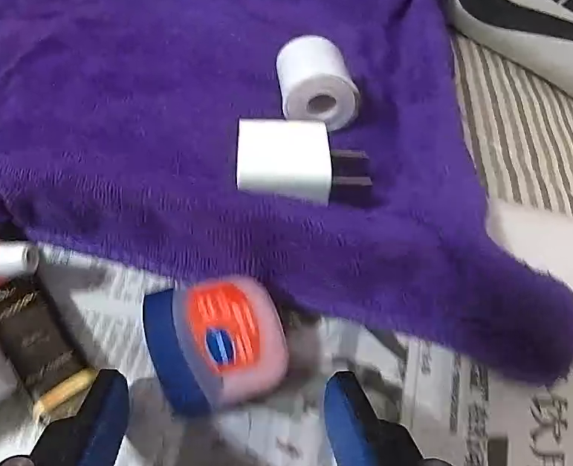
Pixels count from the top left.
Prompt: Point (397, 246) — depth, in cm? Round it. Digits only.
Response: 11

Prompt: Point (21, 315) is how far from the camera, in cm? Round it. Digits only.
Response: 12

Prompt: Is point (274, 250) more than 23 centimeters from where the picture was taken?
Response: No

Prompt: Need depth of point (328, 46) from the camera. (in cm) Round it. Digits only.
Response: 18

